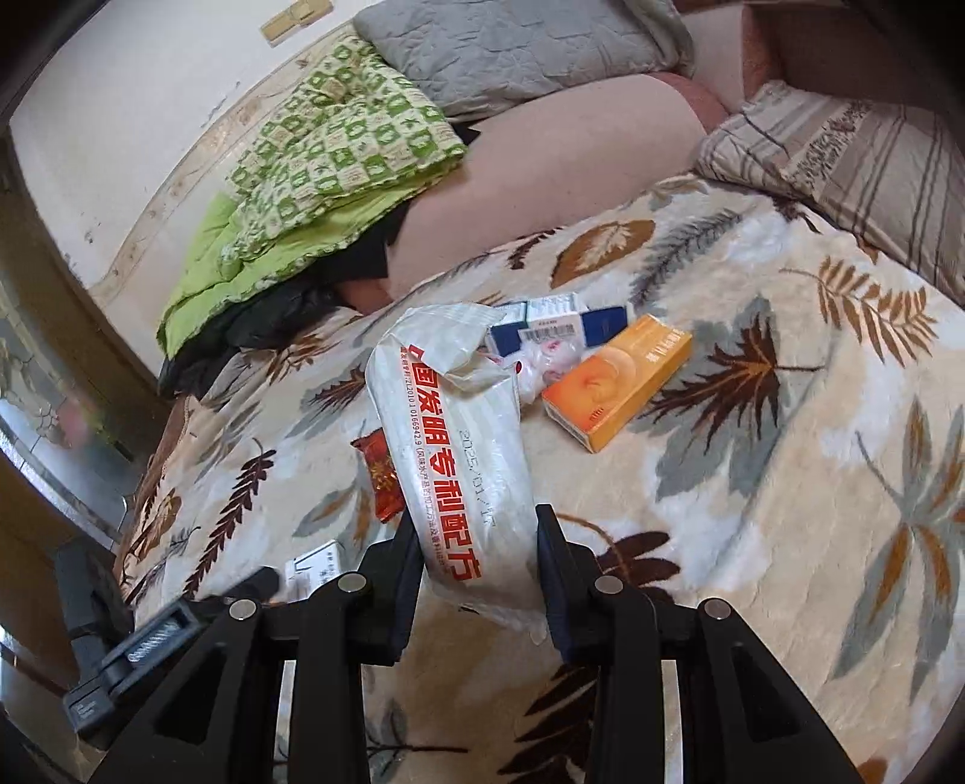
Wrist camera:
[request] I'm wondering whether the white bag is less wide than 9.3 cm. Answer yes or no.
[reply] Yes.
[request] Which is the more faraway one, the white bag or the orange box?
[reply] The orange box.
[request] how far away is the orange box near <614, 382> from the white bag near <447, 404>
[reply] 13.6 cm.
